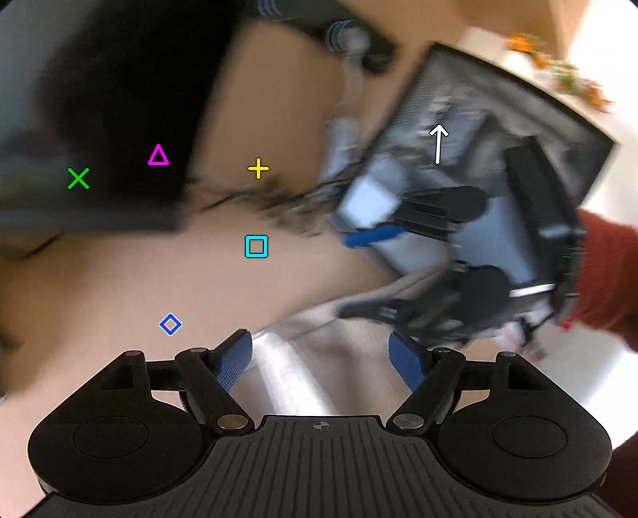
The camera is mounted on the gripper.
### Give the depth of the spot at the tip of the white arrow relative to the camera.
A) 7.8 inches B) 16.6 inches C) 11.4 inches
B)

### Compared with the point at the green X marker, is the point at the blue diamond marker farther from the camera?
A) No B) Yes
B)

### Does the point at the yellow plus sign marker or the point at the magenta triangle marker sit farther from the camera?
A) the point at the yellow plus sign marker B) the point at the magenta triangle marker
A)

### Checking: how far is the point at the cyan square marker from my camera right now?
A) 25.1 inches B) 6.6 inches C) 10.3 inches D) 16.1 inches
D)

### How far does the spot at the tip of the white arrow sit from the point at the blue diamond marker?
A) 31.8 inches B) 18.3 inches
B)

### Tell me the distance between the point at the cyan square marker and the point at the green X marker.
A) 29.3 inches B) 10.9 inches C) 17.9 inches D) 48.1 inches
B)

